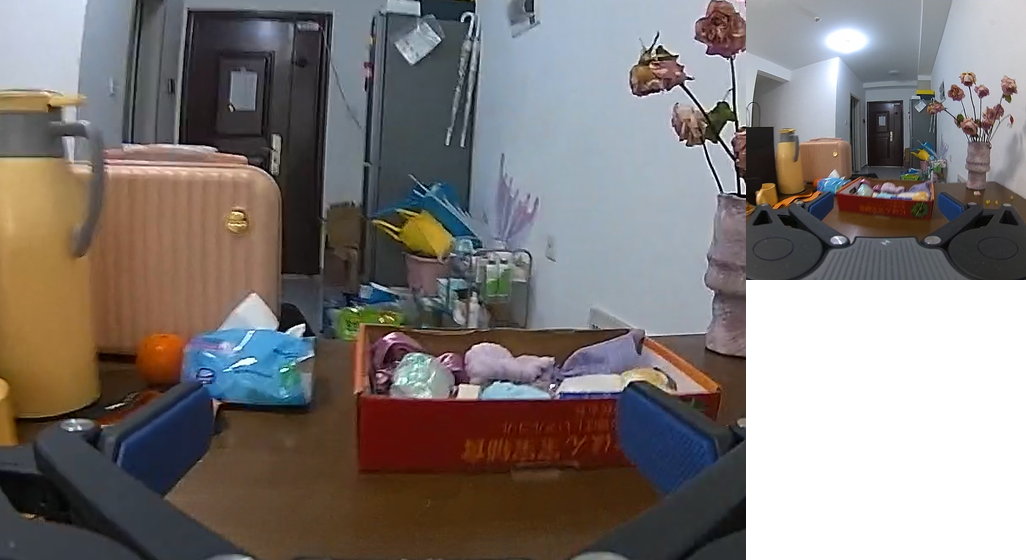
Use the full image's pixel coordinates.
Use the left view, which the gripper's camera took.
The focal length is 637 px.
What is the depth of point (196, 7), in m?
4.640
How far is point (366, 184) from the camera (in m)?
3.468
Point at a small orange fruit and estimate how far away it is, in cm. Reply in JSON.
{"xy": [162, 355], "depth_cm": 63.3}
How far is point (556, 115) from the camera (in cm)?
222.2
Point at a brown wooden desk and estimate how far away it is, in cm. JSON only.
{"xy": [285, 480], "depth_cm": 47.2}
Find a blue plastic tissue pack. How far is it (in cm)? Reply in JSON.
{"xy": [251, 365], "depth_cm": 60.9}
